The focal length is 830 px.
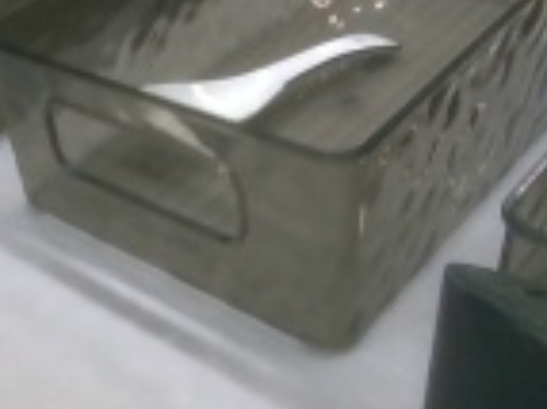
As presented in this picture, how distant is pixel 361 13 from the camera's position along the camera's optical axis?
0.445 meters

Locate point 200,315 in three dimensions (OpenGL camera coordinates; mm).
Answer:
(-25, -38, -281)

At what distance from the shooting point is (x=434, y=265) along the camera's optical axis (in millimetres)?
299

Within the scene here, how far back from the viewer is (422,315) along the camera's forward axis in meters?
0.282

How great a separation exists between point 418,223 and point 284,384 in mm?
66

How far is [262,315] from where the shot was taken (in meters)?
0.275

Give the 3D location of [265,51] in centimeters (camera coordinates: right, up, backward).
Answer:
(-0.6, 7.4, -41.8)

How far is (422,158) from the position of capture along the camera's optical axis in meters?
0.257

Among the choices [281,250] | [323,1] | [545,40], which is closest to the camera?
[281,250]

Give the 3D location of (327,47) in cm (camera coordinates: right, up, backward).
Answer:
(2.1, 6.9, -38.9)

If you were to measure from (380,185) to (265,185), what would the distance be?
1.20 inches

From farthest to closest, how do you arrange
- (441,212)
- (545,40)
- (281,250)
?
(545,40), (441,212), (281,250)

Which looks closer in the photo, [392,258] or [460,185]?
[392,258]

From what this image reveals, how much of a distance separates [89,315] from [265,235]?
74mm

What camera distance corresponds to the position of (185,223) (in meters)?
0.272

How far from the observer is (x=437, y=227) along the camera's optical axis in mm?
291

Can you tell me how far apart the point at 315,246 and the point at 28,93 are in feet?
0.383

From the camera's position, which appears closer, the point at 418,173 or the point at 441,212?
the point at 418,173

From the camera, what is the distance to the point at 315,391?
0.257 m

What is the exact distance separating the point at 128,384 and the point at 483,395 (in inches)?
7.17

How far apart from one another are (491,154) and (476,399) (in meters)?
0.226

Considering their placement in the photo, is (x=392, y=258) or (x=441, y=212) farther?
(x=441, y=212)

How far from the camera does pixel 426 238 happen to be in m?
0.286
